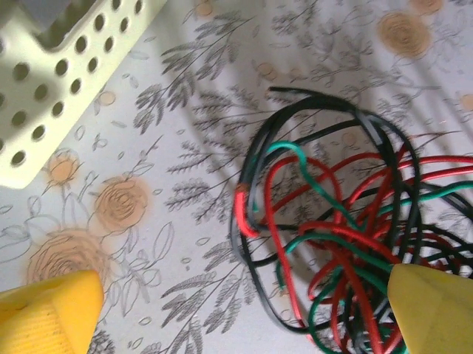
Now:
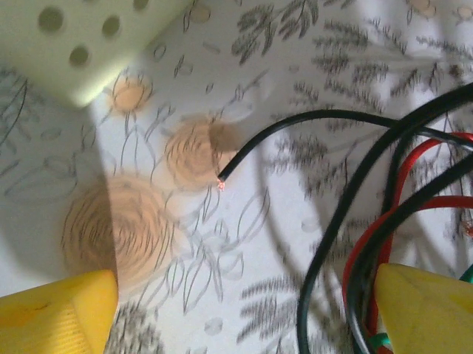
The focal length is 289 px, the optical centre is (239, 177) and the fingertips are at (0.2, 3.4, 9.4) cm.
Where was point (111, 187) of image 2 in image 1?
[59, 240]
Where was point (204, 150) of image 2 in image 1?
[123, 202]
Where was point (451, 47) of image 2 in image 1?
[289, 99]
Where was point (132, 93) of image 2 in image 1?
[64, 167]
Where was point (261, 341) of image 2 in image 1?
[178, 323]
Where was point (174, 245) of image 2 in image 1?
[111, 273]
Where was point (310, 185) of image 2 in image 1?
[199, 214]
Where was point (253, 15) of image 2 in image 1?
[146, 95]
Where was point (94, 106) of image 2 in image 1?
[35, 182]
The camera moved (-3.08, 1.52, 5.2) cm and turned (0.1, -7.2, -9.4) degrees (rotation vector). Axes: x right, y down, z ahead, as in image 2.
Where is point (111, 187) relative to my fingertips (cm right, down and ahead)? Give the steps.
In image 1: (59, 240)
Lens distortion: small
Corrected for the turn = (59, 240) rotated by (-0.1, 7.2, 9.4) degrees = (99, 211)
Disparity in y = 211 − 187 = 24 px
Pixels from centre = 211 − 177 = 34 px
Depth = (focal length × move down − pixels from centre × move ahead) ÷ disparity = (289 × 1.52 − 34 × 5.2) ÷ 24 = (439.28 − 176.8) ÷ 24 = 262.48 ÷ 24 = 10.9 cm
Right of the camera = (x − centre x) × depth ÷ focal length = (111 − 239) × 10.9 ÷ 289 = -4.8 cm
Down from the camera = (y − centre y) × depth ÷ focal length = (187 − 177) × 10.9 ÷ 289 = 0.4 cm
Offset = (right, down, depth) − fingertips = (-4.8, 0.4, 10.9) − (0.2, 3.4, 9.4) = (-5.0, -3.0, 1.5) cm
Between the fingers? no
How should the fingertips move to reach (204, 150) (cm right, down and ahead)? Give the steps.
In image 1: (123, 202)
Lens distortion: small
Corrected for the turn = (123, 202) rotated by (-0.1, 7.2, 9.4) degrees = (161, 186)
Disparity in x = 161 − 204 = -43 px
Pixels from centre = 161 − 239 = -78 px
Depth = (focal length × move right − pixels from centre × move ahead) ÷ disparity = (289 × (-3.08) − (-78) × 5.2) ÷ (-43) = (-890.12 − (-405.6)) ÷ (-43) = -484.52 ÷ (-43) = 11.3 cm
Right of the camera = (x − centre x) × depth ÷ focal length = (204 − 239) × 11.3 ÷ 289 = -1.4 cm
Down from the camera = (y − centre y) × depth ÷ focal length = (150 − 177) × 11.3 ÷ 289 = -1.1 cm
Offset = (right, down, depth) − fingertips = (-1.4, -1.1, 11.3) − (0.2, 3.4, 9.4) = (-1.6, -4.5, 1.9) cm
Between the fingers? no
